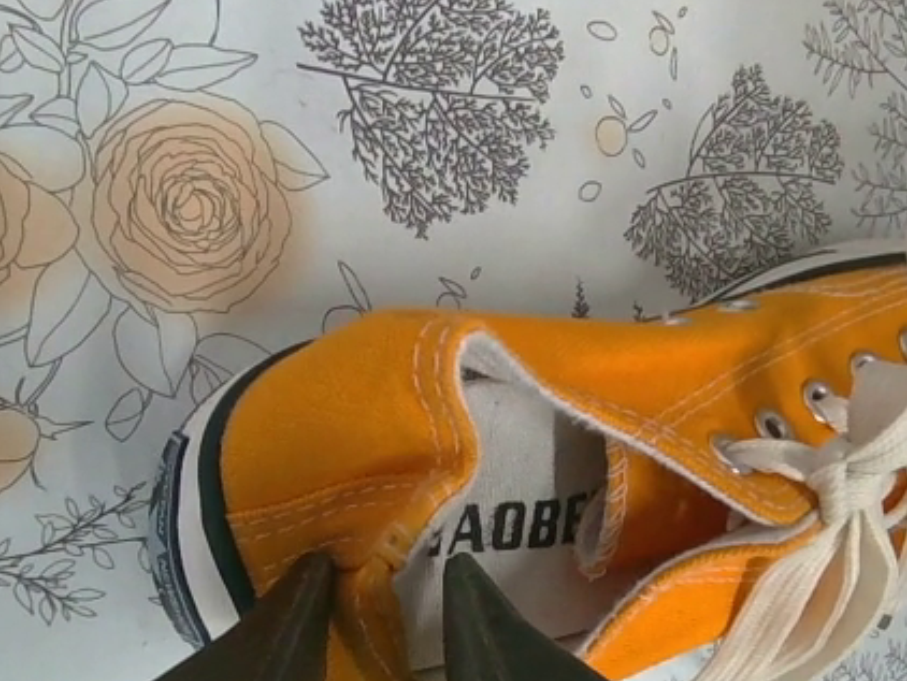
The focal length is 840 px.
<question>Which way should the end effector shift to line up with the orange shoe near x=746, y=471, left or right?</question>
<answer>right</answer>
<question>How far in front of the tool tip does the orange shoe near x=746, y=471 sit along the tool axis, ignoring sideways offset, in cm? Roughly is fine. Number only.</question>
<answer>1</answer>
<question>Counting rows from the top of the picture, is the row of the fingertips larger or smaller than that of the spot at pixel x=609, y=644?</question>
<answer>smaller</answer>
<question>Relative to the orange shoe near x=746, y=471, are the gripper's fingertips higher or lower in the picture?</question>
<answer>lower</answer>
